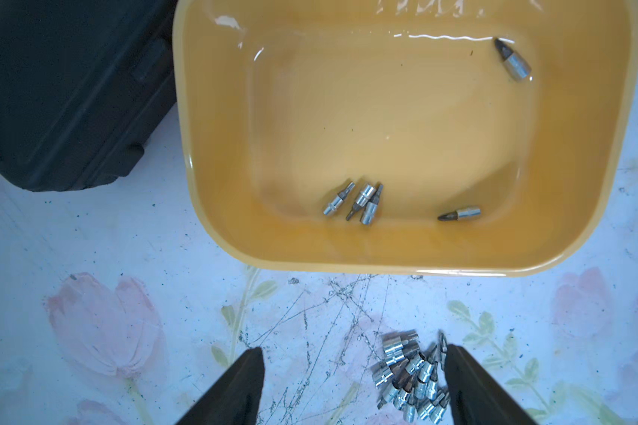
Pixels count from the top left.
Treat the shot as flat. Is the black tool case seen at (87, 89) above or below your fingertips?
above
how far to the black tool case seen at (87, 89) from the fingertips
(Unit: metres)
0.199 metres
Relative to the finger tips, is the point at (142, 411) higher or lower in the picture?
lower
